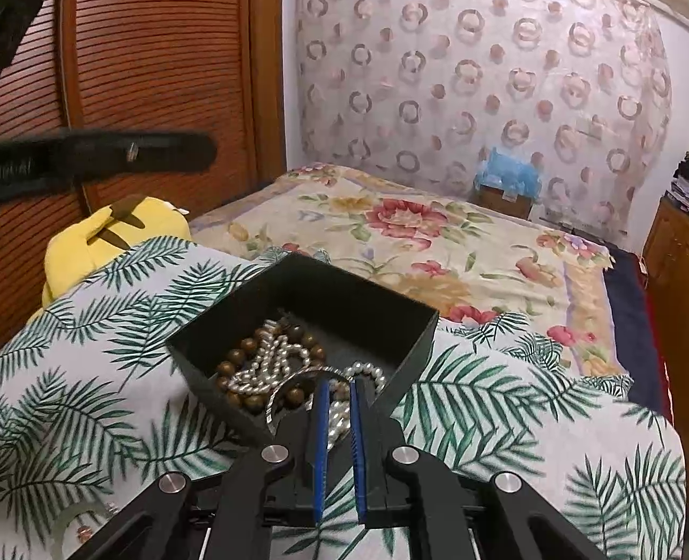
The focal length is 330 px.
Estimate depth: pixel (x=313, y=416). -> I'd estimate 96mm.
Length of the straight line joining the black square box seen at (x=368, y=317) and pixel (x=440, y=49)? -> roughly 1902mm
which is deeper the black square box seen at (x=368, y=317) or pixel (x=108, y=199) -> Pixel (x=108, y=199).
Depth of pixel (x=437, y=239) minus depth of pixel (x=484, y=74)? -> Close to -464mm.
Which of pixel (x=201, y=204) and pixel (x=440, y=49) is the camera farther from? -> That would be pixel (x=440, y=49).
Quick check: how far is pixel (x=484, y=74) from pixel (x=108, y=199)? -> Roughly 1846mm in a straight line.
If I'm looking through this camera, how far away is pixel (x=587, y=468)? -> Depth: 154mm.
